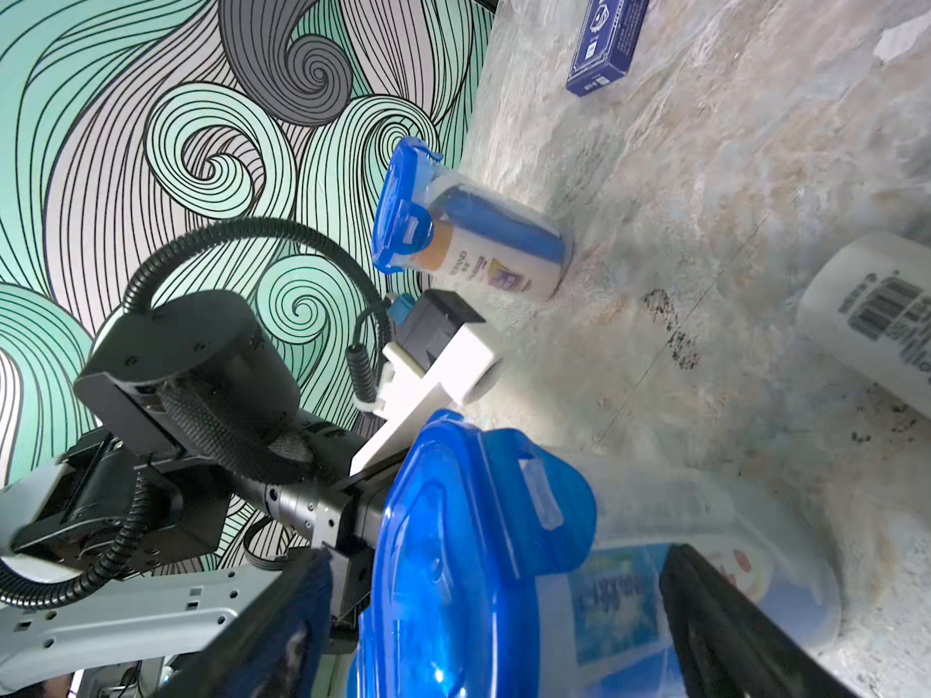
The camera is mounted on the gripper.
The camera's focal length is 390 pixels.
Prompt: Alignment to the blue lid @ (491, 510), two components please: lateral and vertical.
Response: Right 0.0 inches and up 1.0 inches

